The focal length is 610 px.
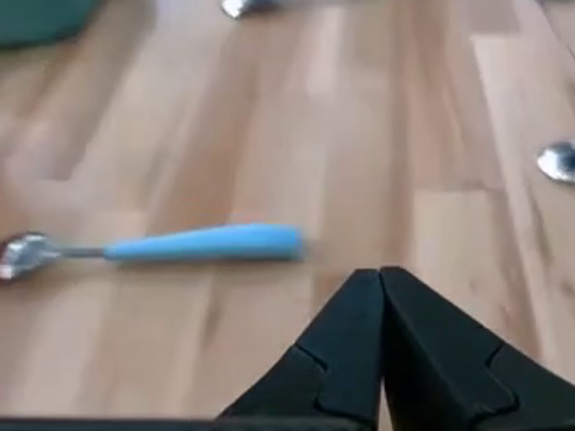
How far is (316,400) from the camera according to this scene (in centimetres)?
6.1

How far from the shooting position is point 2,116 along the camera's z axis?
38.1 centimetres

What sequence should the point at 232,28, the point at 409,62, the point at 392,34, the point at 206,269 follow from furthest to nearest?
the point at 232,28 → the point at 392,34 → the point at 409,62 → the point at 206,269

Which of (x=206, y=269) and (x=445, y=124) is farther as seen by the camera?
(x=445, y=124)

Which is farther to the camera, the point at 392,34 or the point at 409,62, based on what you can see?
the point at 392,34

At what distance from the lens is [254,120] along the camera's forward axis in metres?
0.34

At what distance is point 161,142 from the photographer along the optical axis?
0.34m

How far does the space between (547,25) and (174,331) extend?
0.990 ft

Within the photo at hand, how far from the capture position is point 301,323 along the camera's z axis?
244 mm

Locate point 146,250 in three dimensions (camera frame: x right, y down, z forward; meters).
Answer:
(-0.062, 0.015, 0.273)

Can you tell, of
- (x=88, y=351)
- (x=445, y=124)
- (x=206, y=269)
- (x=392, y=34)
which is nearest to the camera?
(x=88, y=351)

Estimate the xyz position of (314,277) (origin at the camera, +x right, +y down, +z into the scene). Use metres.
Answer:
(0.012, 0.026, 0.259)

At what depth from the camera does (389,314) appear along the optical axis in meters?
0.09

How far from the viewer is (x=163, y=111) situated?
1.190 feet

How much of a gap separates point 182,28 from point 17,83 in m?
0.12

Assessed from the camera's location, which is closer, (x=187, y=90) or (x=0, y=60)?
(x=187, y=90)

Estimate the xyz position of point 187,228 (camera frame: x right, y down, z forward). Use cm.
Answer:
(-4.7, 0.6, 29.0)

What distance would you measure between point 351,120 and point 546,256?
132mm

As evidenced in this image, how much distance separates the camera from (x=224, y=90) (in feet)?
1.21

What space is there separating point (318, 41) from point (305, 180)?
0.14 metres

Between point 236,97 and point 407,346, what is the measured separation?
0.30m

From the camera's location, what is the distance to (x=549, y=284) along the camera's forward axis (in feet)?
0.79

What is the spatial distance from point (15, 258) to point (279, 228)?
0.12 metres
